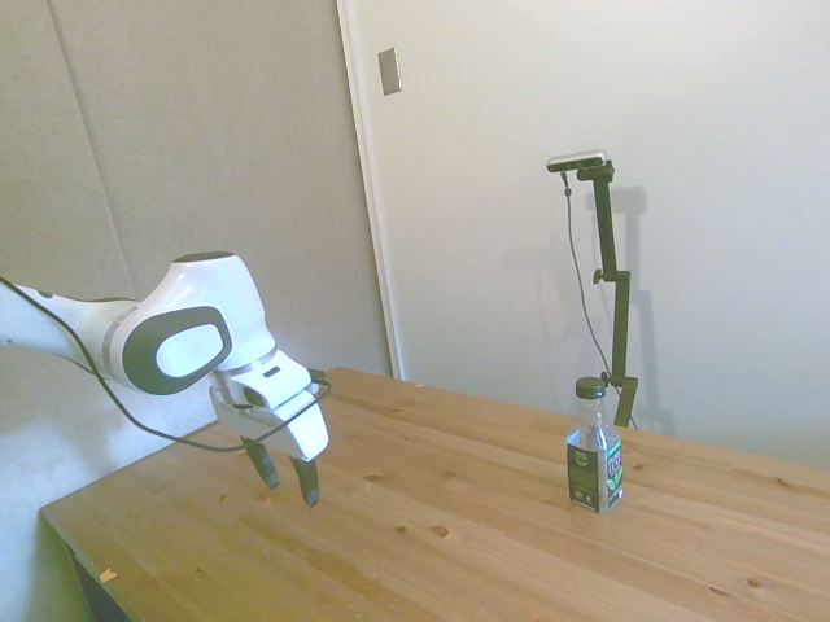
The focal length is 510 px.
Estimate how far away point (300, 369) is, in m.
0.609
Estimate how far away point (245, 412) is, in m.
0.660
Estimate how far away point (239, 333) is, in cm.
58.2
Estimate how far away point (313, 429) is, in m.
0.598
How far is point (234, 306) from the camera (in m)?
0.574
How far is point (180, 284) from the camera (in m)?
0.545
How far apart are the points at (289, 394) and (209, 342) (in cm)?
10.6
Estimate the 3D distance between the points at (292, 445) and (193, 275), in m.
0.225
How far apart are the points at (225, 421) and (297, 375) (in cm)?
18.3
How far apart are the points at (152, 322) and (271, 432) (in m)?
0.202
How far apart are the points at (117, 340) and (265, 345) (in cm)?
15.5
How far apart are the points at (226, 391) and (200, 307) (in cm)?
11.9
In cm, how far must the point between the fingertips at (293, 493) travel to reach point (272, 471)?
4.6
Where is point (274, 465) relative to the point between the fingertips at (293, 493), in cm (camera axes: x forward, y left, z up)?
2.0, 3.2, 3.1
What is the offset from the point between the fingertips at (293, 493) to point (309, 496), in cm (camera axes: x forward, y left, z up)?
-4.4, -3.0, 1.0
